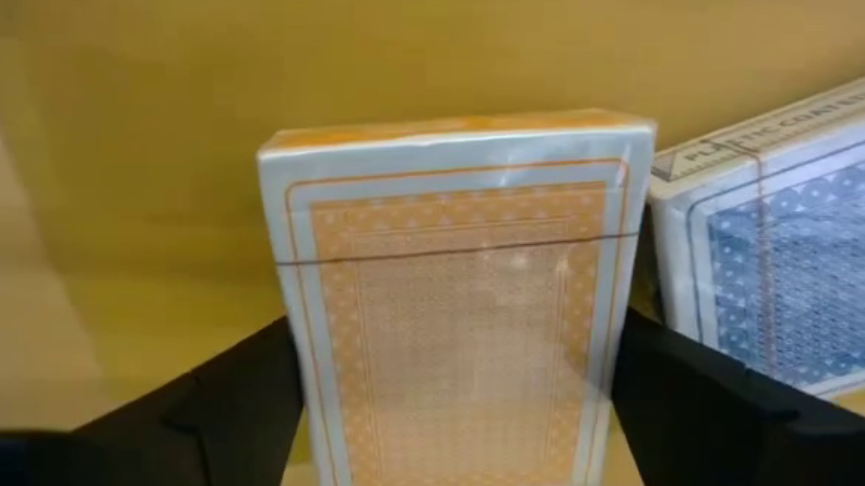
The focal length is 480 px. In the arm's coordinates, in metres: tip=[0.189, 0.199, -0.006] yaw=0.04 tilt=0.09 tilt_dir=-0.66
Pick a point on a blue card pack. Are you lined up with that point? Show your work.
Blue card pack: at (772, 256)
Where the gripper would land: (450, 328)
Offset right in the image ≈ 0.060 m
Offset up in the image ≈ 0.022 m
Image right, in the arm's axes = (cos(yaw), sin(yaw)) = (cos(0.04), sin(0.04)) = (0.999, 0.040)
Image up, in the arm's axes = (-sin(yaw), cos(yaw)) = (-0.040, 0.999)
Move = offset right * image right + offset up * image up = 0.060 * (0.999, 0.040) + 0.022 * (-0.040, 0.999) = (0.059, 0.024) m
Goal = tip + move = (0.189, 0.199) + (0.059, 0.024) = (0.248, 0.223) m
Length of the move = sqrt(0.059^2 + 0.024^2) = 0.064 m
Lined up (within 0.02 m)? 0.064 >= 0.02, so no
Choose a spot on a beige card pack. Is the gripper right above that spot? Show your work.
Beige card pack: at (456, 300)
Where the gripper would land: (450, 328)
Offset right in the image ≈ -0.002 m
Offset up in the image ≈ 0.018 m
Image right, in the arm's axes = (cos(yaw), sin(yaw)) = (cos(0.04), sin(0.04)) = (0.999, 0.040)
Image up, in the arm's axes = (-sin(yaw), cos(yaw)) = (-0.040, 0.999)
Move = offset right * image right + offset up * image up = -0.002 * (0.999, 0.040) + 0.018 * (-0.040, 0.999) = (-0.003, 0.018) m
Goal = tip + move = (0.189, 0.199) + (-0.003, 0.018) = (0.186, 0.217) m
Length of the move = sqrt((-0.003)^2 + 0.018^2) = 0.018 m
Lined up (within 0.02 m)? 0.018 < 0.02, so yes
